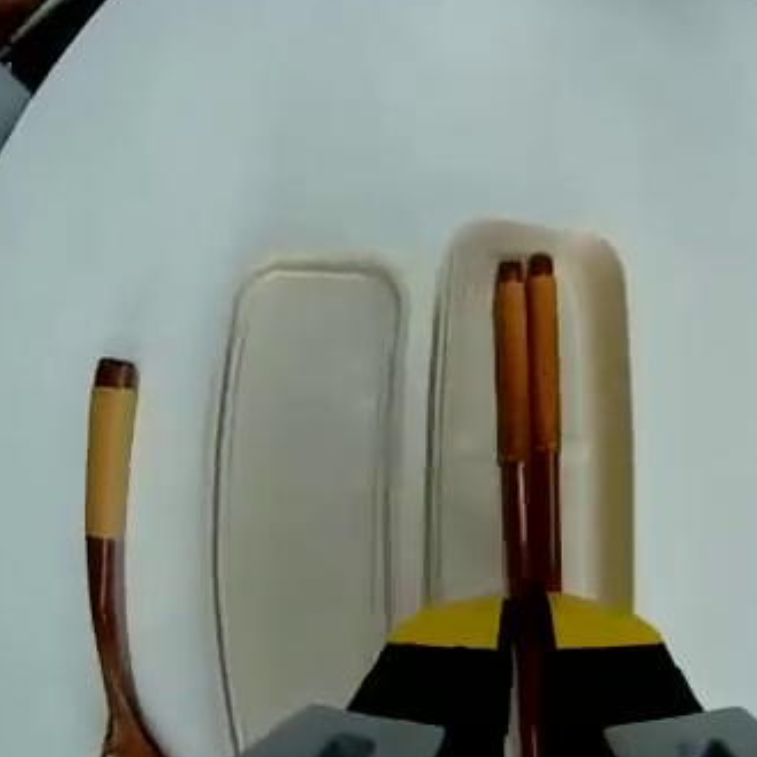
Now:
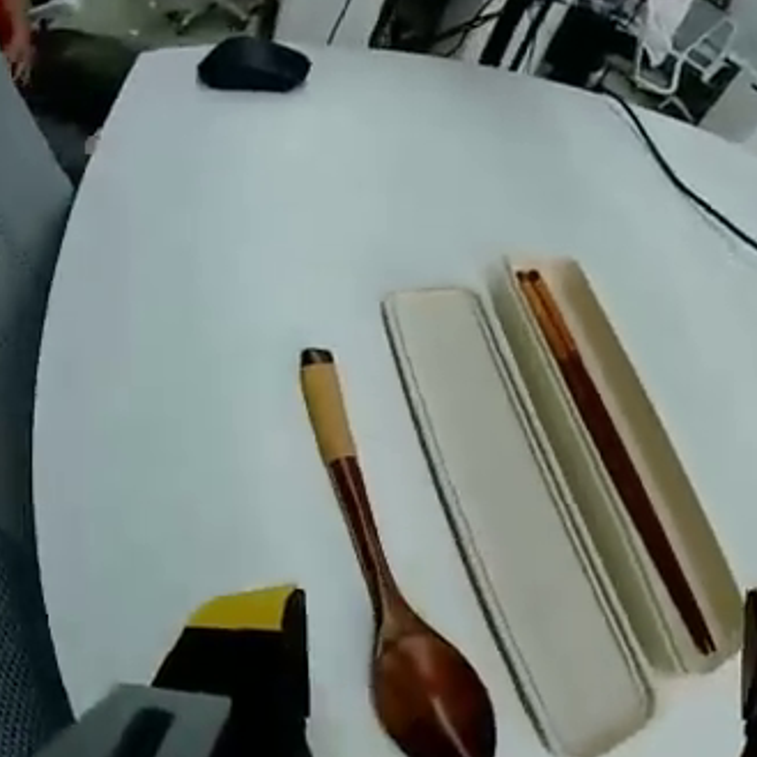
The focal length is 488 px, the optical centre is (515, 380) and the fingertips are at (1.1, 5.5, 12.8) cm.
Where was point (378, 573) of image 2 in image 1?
[113, 690]
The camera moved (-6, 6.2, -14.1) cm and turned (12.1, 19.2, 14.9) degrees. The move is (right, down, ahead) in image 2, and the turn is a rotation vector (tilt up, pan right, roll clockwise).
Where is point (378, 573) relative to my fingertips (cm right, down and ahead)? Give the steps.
Same point in image 1: (113, 690)
Lens distortion: too large to triangulate
Depth by eye ≈ 16.6 cm
Right of the camera ≈ -5.1 cm
Down from the camera ≈ 7.2 cm
Offset = (right, down, depth) - fingertips = (-5.1, 7.2, 16.6) - (1.1, 5.5, 12.8) = (-6.2, 1.7, 3.8) cm
Between the fingers? no
